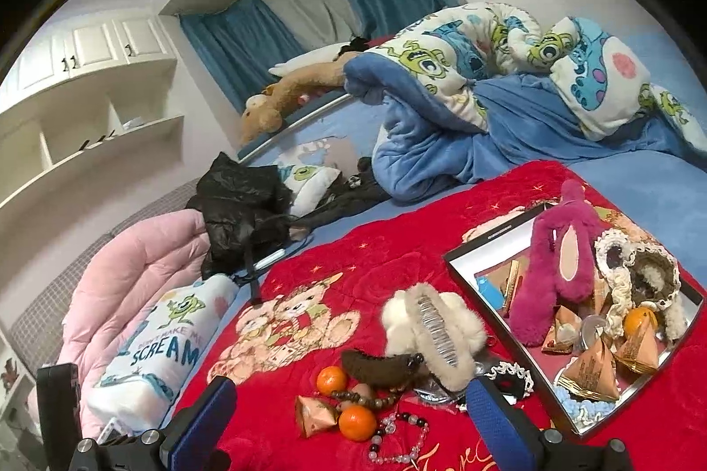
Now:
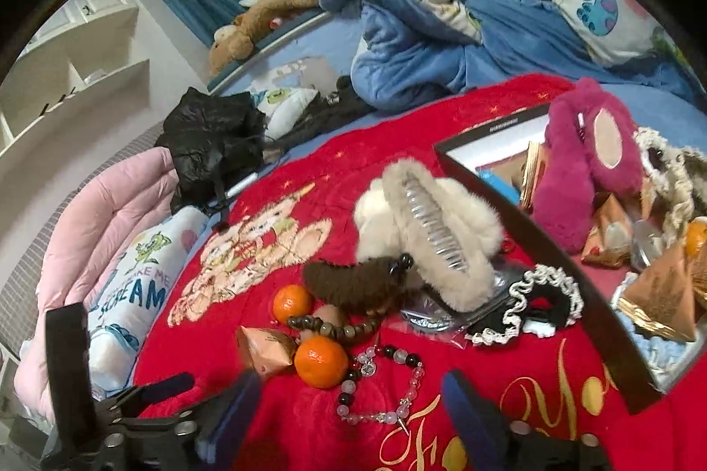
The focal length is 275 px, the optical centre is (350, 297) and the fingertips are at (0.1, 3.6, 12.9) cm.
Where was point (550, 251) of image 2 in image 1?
[515, 349]
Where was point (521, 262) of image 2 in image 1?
[498, 354]
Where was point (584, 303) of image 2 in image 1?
[534, 382]
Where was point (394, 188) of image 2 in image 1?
[413, 305]
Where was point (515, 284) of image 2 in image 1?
[485, 375]
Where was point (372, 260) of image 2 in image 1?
[396, 356]
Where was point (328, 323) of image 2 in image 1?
[363, 396]
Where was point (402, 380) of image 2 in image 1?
[413, 435]
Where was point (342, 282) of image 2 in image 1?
[373, 369]
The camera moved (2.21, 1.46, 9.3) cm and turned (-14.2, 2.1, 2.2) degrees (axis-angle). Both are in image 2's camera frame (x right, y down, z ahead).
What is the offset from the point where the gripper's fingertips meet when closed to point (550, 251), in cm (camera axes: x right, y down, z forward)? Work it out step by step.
Same point in image 1: (515, 349)
Lens distortion: too large to triangulate
Estimated depth ≈ 13.4 cm
Right of the camera ≈ 12.3 cm
Down from the camera ≈ -2.8 cm
From the fingertips = (right, down, depth) − fingertips = (12.3, -2.8, 13.4) − (0.1, 3.6, 12.9) = (12.2, -6.4, 0.5) cm
Between the fingers? no
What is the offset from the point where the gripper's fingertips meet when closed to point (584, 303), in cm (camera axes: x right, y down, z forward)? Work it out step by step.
Same point in image 1: (534, 382)
Lens distortion: too large to triangulate
Estimated depth ≈ 11.1 cm
Right of the camera ≈ 13.0 cm
Down from the camera ≈ 0.3 cm
From the fingertips = (right, down, depth) − fingertips = (13.0, 0.3, 11.1) − (0.1, 3.6, 12.9) = (12.9, -3.3, -1.8) cm
Between the fingers? no
